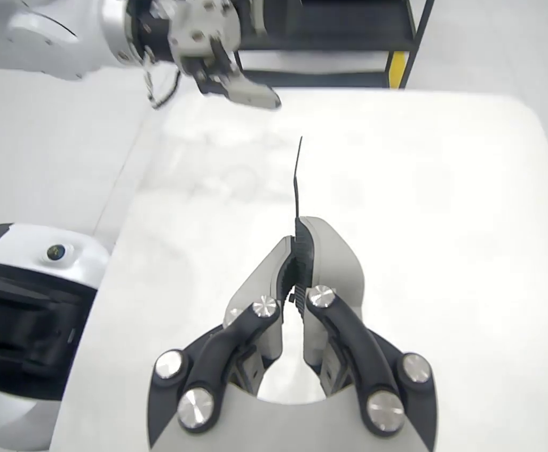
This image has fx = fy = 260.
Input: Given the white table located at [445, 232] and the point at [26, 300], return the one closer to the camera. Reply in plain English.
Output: It looks like the white table located at [445, 232] is nearer.
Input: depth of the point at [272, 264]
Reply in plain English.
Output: The point at [272, 264] sits about 0.108 meters away.
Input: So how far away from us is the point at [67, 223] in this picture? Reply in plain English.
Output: Its depth is about 1.199 meters.
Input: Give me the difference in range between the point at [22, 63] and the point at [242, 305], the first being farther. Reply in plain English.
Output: 0.170 meters, approximately.
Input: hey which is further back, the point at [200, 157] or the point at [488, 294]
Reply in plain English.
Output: The more distant is the point at [200, 157].
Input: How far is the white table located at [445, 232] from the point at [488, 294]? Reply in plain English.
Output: I get 0.081 meters.
